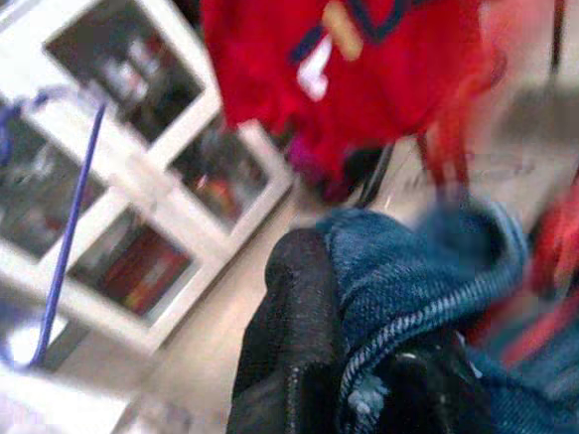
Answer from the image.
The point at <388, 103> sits 62.9 cm from the camera.
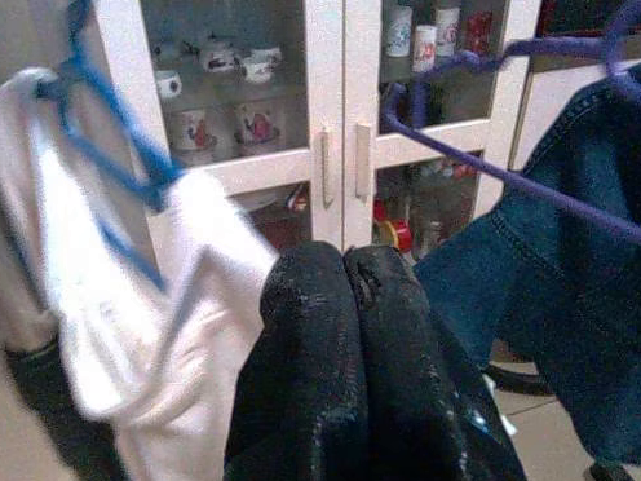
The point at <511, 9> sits 88.7 cm from the camera.
